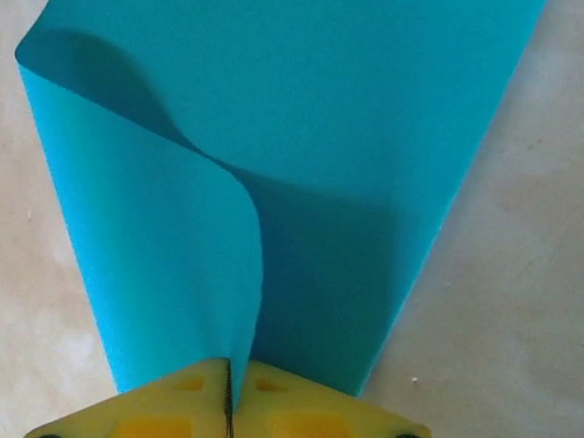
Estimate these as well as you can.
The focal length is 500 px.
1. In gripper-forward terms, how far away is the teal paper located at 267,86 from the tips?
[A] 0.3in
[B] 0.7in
B
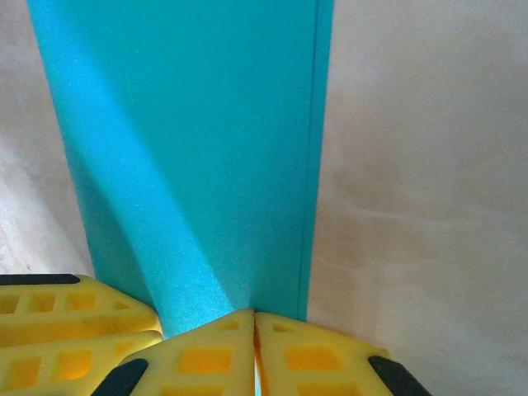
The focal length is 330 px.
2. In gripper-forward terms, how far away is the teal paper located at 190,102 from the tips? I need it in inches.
0.3in
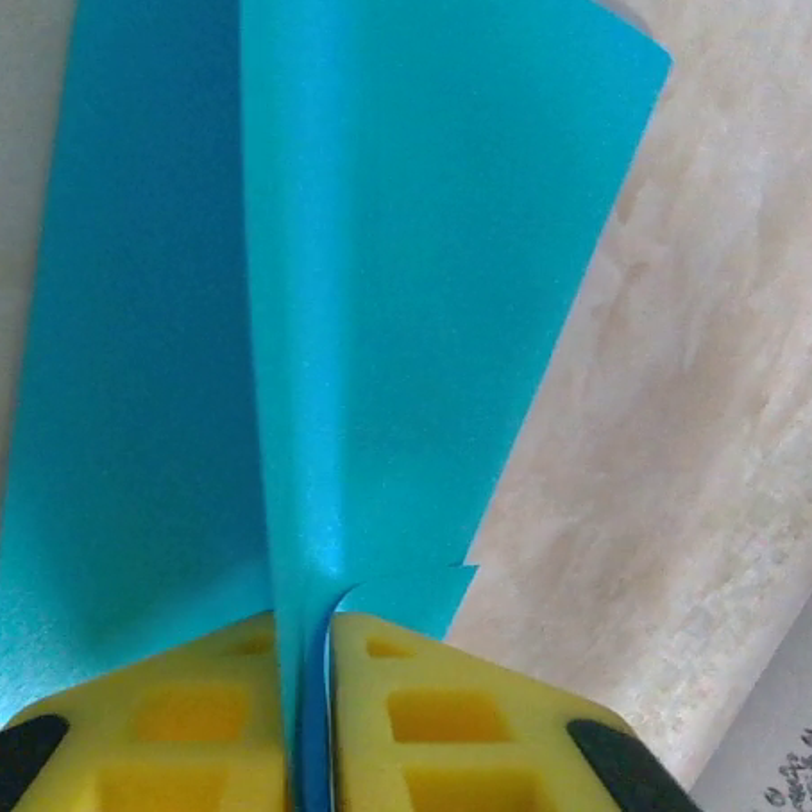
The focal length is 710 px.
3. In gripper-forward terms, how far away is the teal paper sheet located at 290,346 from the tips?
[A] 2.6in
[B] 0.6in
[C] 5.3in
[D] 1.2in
B
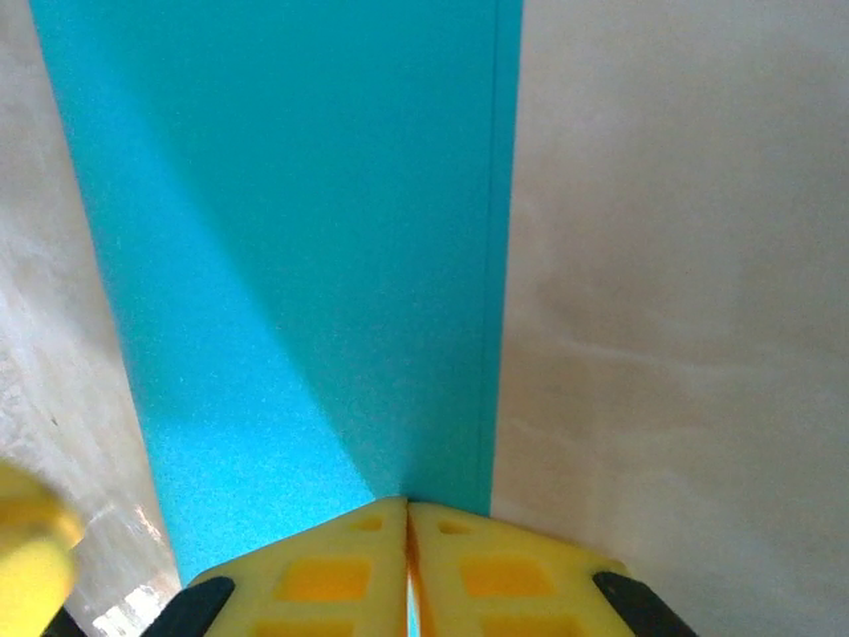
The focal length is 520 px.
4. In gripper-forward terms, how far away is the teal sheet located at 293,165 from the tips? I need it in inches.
0.3in
